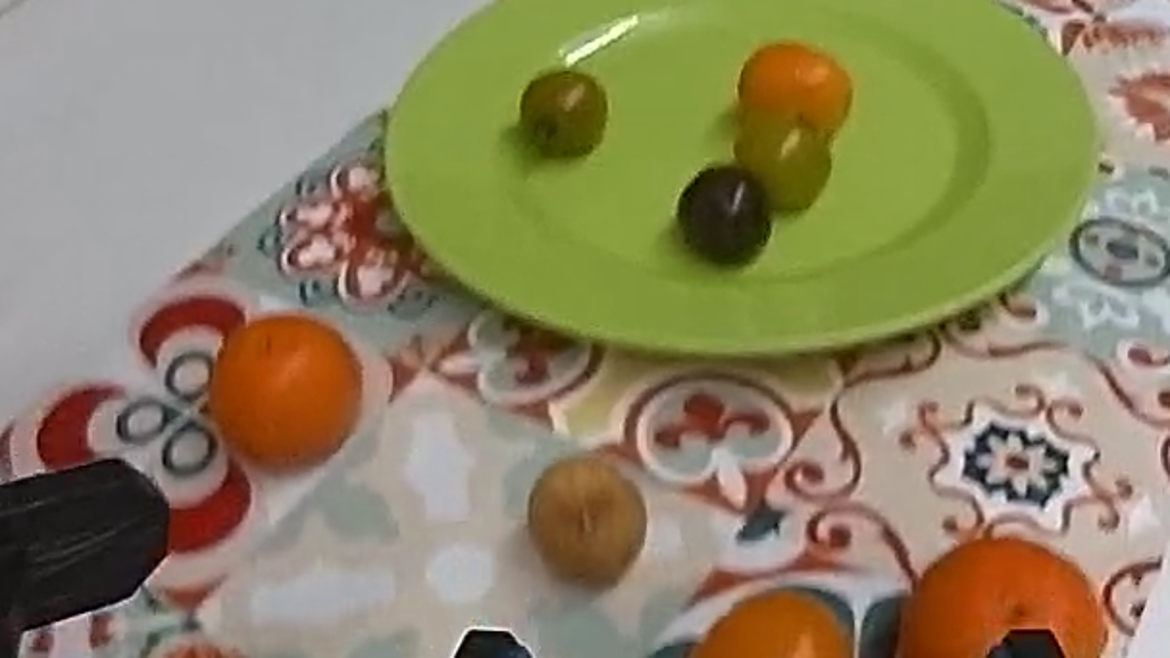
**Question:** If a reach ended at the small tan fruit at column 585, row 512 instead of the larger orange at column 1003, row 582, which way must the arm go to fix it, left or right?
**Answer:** right

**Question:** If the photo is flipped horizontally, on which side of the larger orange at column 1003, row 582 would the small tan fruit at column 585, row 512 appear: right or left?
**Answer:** right

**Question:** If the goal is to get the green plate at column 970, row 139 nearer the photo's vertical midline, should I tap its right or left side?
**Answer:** right

